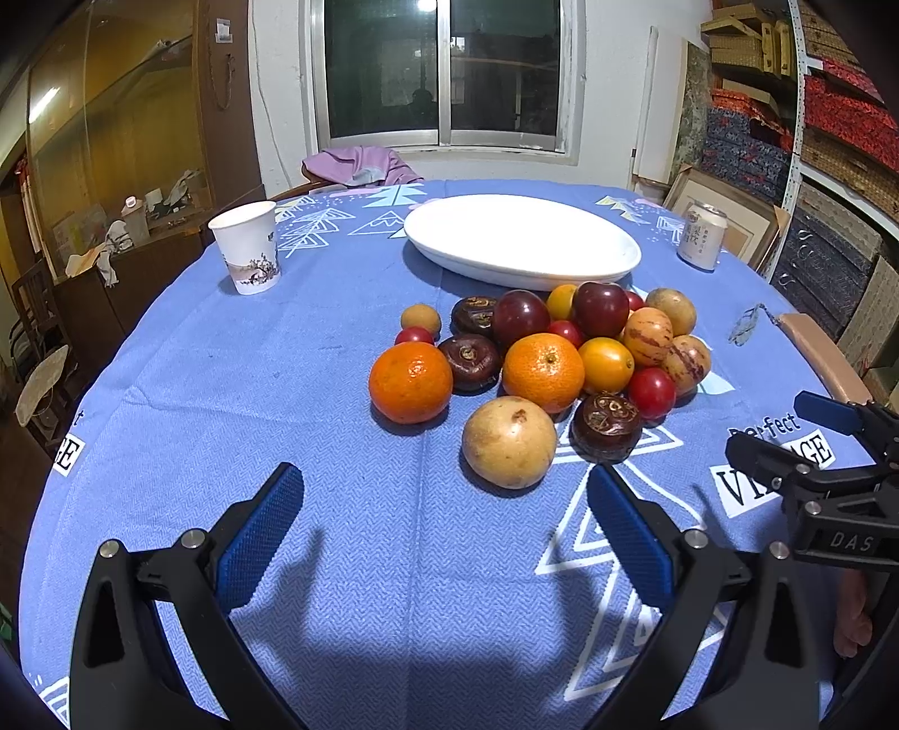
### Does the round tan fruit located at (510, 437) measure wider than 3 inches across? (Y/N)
N.

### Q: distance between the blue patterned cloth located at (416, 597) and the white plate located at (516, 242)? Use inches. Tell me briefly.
That's roughly 14.3 inches.

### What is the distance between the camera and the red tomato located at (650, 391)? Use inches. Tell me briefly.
Looks like 7.2 inches.

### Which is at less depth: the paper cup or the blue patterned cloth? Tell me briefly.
Should be the blue patterned cloth.

